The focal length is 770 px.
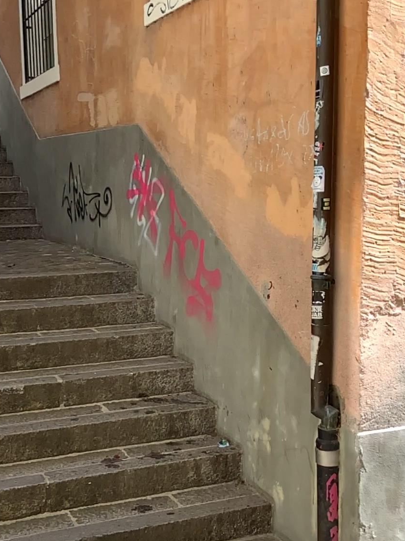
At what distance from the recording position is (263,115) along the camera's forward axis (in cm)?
377

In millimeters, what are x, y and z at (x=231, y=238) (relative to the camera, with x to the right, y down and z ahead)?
(152, -169, 4109)

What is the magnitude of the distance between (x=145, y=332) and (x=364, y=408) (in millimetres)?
1877

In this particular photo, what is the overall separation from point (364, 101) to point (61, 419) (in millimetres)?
2218

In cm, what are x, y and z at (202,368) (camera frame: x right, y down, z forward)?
(0, 57, 447)

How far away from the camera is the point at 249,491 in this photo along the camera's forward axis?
3.79 metres

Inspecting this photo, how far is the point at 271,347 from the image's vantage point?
381 centimetres

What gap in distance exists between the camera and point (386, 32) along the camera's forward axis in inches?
124

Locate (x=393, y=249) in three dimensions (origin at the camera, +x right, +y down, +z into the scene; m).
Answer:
(0.79, -0.09, 3.24)

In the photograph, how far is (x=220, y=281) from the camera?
13.9 ft

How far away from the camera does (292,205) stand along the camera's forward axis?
12.0ft

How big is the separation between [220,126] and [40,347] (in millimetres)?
1686

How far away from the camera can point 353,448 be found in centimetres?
326

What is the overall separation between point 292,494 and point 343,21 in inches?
84.0

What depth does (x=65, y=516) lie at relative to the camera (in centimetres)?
354

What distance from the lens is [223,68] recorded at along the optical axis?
13.5 feet
